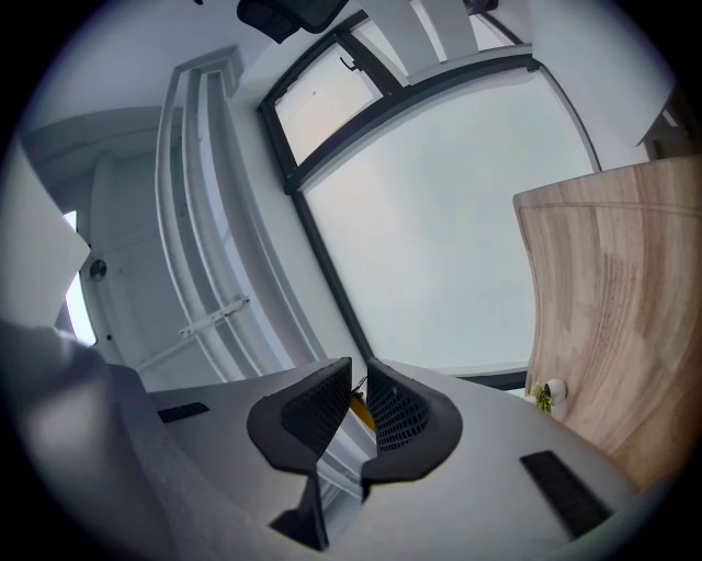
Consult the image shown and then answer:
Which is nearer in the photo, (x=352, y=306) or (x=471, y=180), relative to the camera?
(x=471, y=180)

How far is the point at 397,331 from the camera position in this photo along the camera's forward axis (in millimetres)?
1098

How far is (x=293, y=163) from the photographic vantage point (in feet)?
3.139

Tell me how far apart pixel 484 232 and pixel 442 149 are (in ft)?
1.448

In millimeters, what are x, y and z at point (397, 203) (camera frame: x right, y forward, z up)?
(200, 814, 401)

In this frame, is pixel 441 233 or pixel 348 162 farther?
pixel 348 162

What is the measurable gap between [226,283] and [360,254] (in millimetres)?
815

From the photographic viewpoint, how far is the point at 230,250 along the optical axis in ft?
2.833

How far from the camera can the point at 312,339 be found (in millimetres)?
1018

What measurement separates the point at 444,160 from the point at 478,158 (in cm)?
16.0

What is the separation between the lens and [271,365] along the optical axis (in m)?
0.884

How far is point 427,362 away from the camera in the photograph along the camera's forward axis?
107.2cm

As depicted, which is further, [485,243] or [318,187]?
[318,187]

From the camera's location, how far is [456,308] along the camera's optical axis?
2.783ft

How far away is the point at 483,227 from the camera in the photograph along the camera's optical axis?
65.4cm

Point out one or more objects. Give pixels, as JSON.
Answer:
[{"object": "window", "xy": [439, 219]}]

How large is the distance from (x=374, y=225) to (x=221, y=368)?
1151 millimetres

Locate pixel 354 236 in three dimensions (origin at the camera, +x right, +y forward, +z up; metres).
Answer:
(-0.028, 1.005, 0.269)
